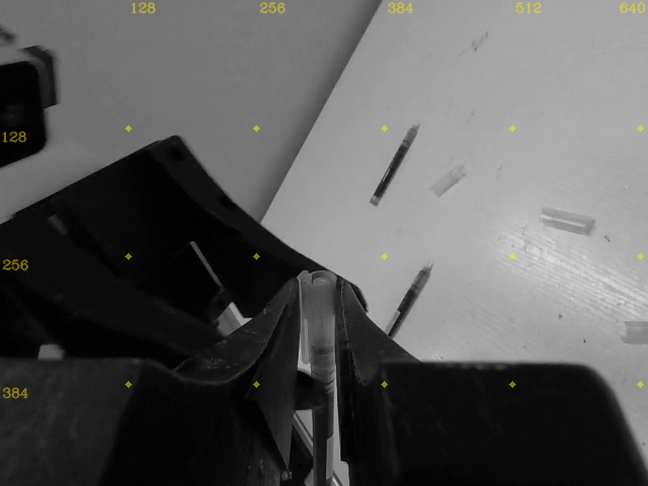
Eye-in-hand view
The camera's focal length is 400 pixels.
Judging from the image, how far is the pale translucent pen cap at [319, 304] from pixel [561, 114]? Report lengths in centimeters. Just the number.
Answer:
36.8
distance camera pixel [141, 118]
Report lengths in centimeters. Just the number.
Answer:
57.6
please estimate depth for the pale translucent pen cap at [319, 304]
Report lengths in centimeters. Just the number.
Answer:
14.7
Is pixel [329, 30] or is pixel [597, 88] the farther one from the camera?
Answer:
pixel [329, 30]
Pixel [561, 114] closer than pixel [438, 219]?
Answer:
Yep
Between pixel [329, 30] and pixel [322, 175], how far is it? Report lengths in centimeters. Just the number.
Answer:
25.7
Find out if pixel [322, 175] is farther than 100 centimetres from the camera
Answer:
Nope
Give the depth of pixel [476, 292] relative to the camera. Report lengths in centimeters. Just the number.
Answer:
39.9
